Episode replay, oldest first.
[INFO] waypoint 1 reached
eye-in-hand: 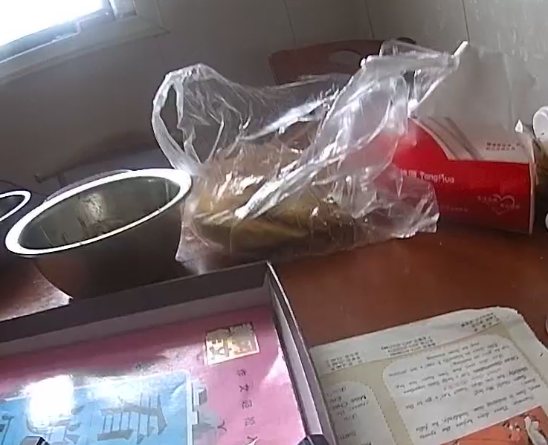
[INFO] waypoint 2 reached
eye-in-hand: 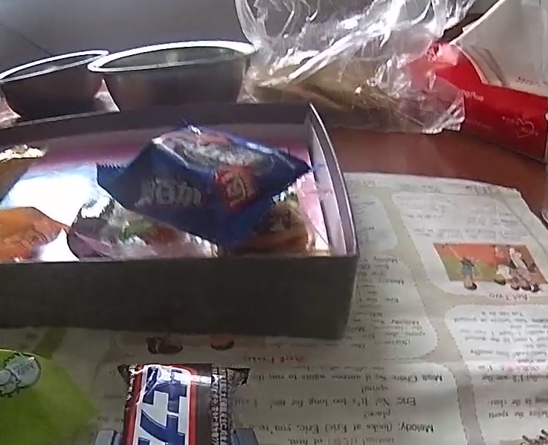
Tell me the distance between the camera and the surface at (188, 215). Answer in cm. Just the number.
17.4

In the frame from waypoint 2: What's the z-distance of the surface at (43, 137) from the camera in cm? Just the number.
36.9

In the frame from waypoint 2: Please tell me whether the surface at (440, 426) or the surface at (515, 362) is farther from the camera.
surface at (515, 362)

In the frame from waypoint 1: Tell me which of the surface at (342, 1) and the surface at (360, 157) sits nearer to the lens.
surface at (360, 157)

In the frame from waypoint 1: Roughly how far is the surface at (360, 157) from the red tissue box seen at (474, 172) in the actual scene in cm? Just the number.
14.7

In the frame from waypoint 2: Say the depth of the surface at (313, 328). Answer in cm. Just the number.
18.5

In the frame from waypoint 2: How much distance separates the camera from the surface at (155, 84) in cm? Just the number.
40.1

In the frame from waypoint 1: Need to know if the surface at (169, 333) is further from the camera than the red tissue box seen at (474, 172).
no

